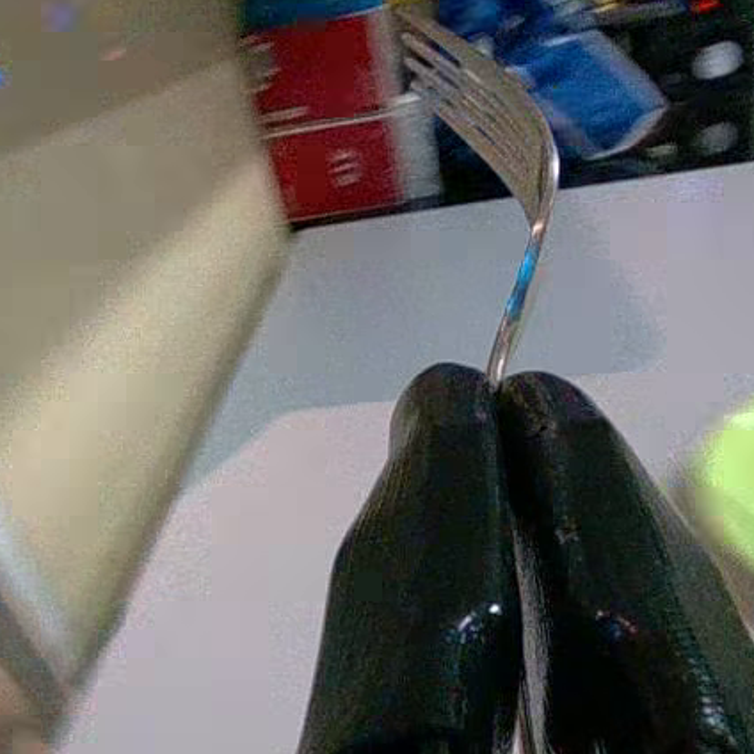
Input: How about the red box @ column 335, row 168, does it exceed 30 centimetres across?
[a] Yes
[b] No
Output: [b]
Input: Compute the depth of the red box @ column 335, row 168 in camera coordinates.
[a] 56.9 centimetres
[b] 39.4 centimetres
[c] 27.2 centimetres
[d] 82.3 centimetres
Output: [d]
